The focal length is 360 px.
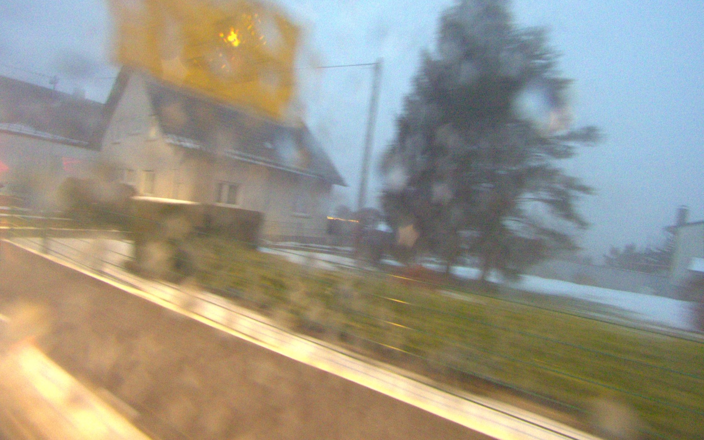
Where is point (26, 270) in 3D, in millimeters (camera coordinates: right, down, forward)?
(-5546, 669, 6142)

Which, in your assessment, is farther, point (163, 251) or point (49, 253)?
point (49, 253)

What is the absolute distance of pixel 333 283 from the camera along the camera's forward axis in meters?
4.85

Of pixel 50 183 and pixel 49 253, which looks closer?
pixel 49 253

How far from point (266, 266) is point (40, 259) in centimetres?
521

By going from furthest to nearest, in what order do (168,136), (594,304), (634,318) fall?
(168,136)
(594,304)
(634,318)

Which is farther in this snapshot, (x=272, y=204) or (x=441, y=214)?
(x=272, y=204)

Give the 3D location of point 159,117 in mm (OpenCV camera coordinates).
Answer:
(-8833, -4940, 16469)

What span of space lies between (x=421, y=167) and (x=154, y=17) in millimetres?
14199

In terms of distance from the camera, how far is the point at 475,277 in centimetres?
2057

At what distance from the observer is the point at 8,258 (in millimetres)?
7004

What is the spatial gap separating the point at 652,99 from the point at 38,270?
26.9 feet

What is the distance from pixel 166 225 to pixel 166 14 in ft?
19.4

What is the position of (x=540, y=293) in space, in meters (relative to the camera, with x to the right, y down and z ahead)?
(8.80, 2.88, 17.05)

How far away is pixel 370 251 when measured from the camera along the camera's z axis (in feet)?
58.7

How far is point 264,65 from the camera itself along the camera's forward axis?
1175 millimetres

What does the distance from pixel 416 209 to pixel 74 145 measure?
85.2ft

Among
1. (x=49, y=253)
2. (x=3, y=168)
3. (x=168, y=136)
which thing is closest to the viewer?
(x=49, y=253)

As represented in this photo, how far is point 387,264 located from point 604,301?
33.8ft

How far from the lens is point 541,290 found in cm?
1893

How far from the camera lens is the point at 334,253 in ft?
63.2

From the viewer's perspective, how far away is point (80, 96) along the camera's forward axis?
28.7 meters

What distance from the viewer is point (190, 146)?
54.2ft
